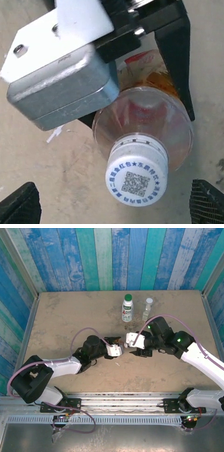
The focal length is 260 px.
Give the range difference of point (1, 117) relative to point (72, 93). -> around 19.4 cm
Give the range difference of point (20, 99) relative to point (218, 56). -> around -31.4 cm
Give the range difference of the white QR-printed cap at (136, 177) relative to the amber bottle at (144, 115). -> around -2.9 cm
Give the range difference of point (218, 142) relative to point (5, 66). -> around 26.8 cm
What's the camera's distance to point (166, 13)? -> around 13.7 cm
